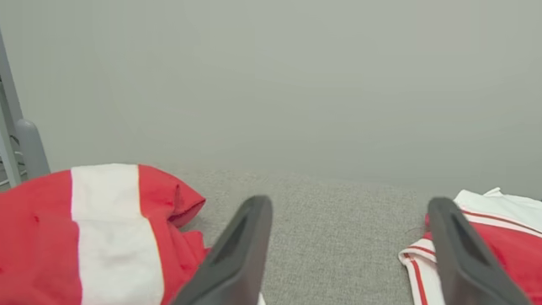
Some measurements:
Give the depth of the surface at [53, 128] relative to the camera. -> approx. 87.5 cm
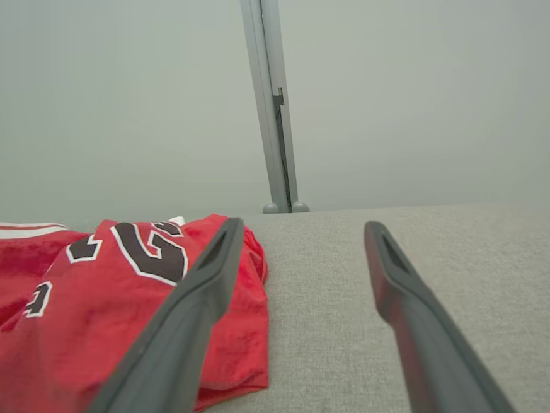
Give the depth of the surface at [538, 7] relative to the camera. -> approx. 47.4 cm
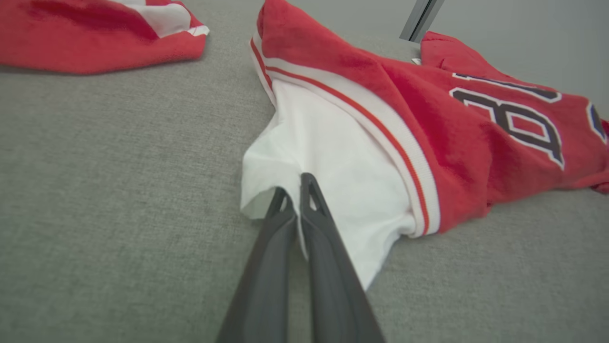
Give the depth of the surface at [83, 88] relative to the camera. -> approx. 15.4 cm
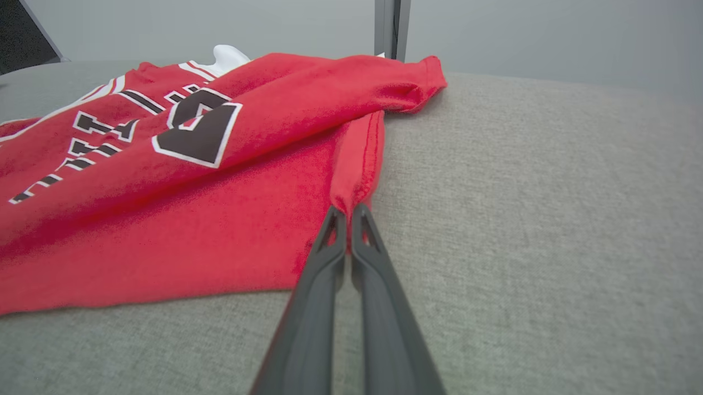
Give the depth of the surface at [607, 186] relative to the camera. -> approx. 15.4 cm
